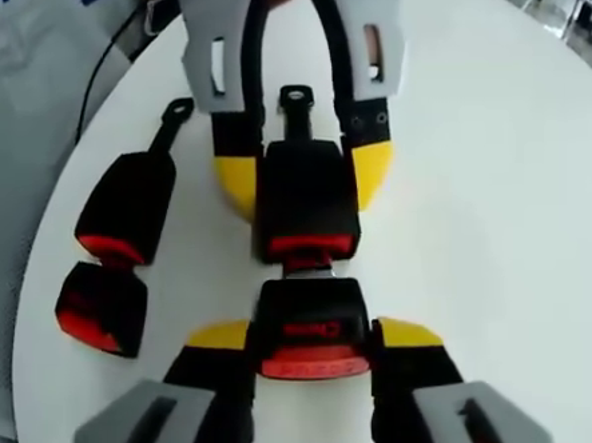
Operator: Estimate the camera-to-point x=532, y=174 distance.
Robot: 18.9 centimeters
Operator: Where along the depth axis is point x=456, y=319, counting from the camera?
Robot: 13.6 centimeters
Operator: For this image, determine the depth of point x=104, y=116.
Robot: 22.7 centimeters
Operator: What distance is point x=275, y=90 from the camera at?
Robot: 23.4 centimeters
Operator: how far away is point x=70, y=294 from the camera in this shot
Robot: 11.1 centimeters
